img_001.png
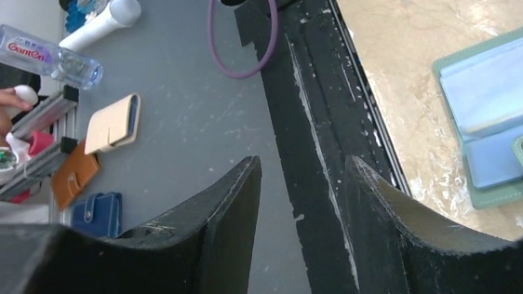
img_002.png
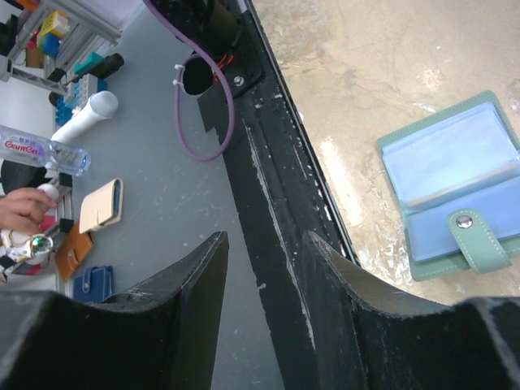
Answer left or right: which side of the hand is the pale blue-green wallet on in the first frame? right
